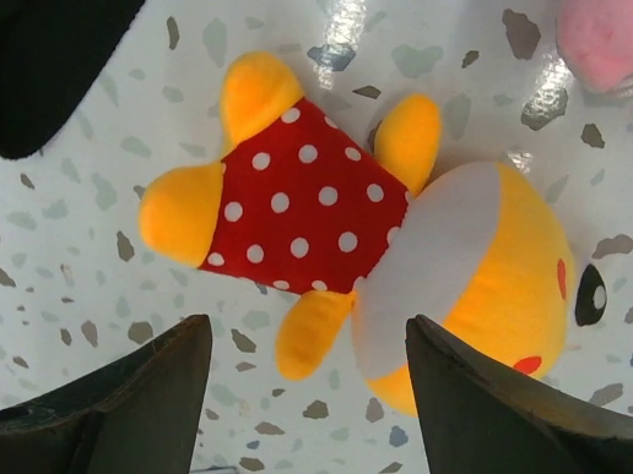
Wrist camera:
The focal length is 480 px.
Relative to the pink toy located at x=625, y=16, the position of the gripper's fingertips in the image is lower.
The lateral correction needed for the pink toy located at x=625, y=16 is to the right.
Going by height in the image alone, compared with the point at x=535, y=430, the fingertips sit higher.
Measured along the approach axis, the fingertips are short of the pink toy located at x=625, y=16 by 6.1 cm.
